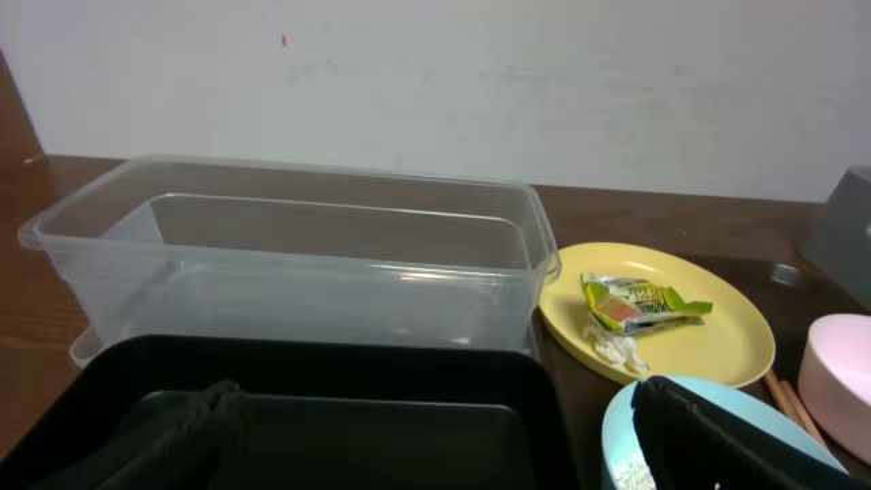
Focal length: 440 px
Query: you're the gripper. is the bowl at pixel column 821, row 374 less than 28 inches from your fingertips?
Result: Yes.
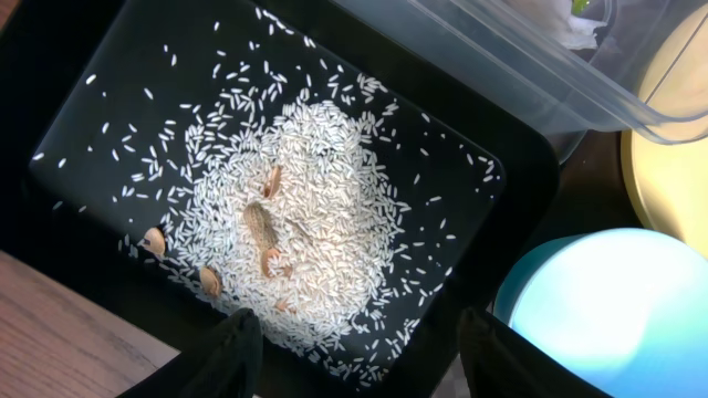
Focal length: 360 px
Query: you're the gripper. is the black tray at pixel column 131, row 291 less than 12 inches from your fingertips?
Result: Yes.
